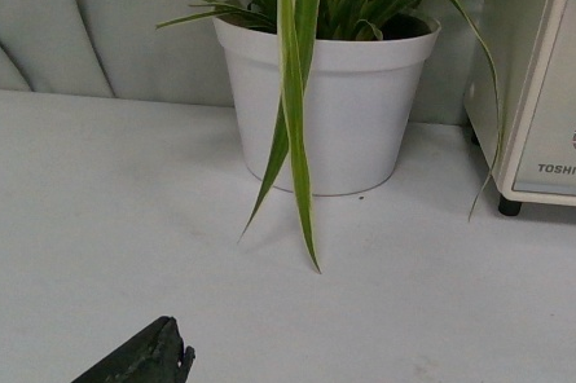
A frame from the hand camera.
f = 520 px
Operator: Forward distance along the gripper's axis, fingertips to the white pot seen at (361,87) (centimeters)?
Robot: The white pot seen at (361,87) is 29.2 cm ahead.
